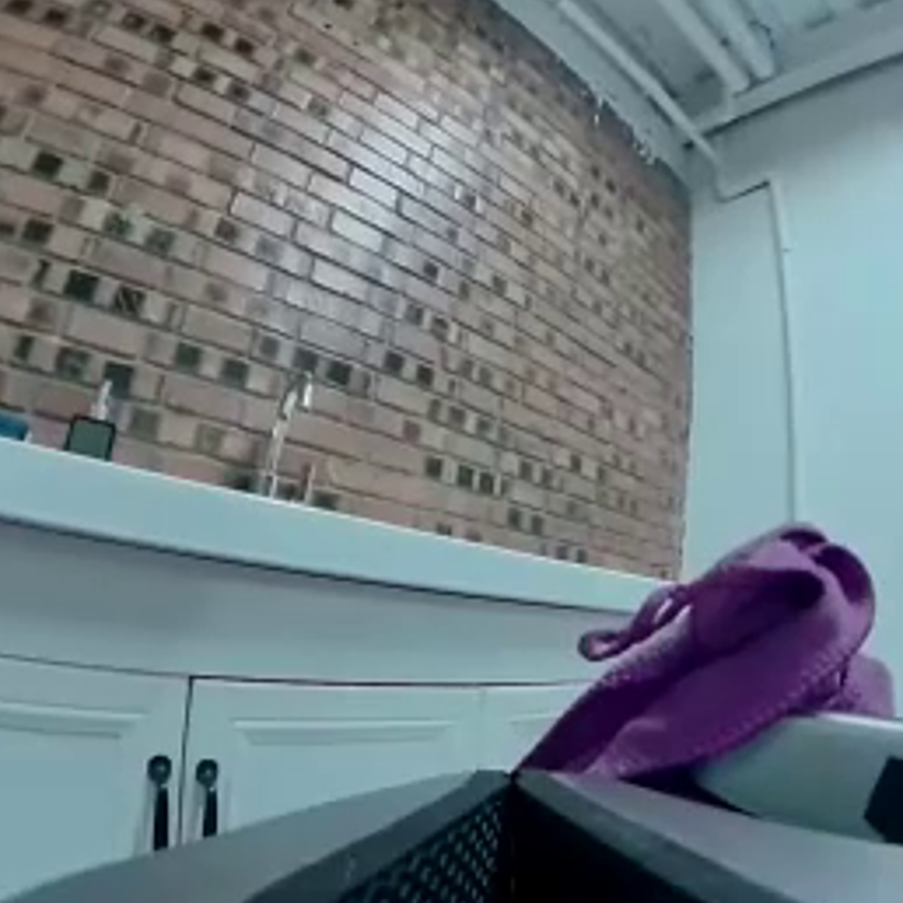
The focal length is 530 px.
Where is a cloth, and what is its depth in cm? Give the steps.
Location: (733, 656)
Edges: (668, 587), (725, 753)
Span in the image = √((725 − 668)² + (753 − 587)²) = 176 px
True span ≈ 4.0 cm
Depth = focal length × true span ÷ span in the image = 530 × 4.0 ÷ 176 = 12.0 cm
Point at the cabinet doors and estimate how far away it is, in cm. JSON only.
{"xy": [173, 778], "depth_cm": 34.3}
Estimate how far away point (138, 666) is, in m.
0.334
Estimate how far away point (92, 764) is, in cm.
30.8
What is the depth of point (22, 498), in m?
0.255
